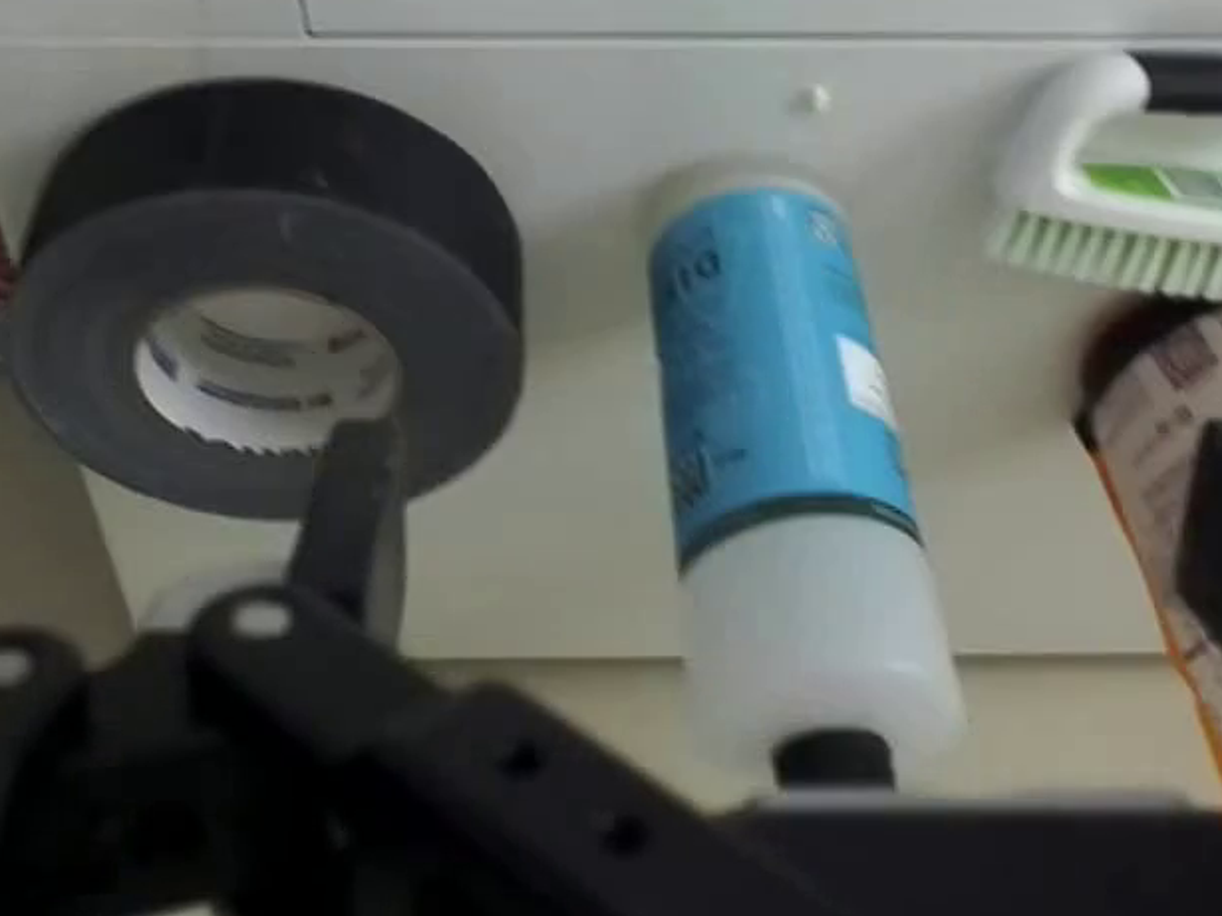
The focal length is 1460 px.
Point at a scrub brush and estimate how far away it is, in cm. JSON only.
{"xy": [1161, 203], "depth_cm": 41.2}
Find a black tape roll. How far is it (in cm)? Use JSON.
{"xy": [251, 193], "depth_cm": 37.9}
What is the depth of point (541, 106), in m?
0.417
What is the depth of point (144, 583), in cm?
59.9
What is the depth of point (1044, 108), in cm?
41.0
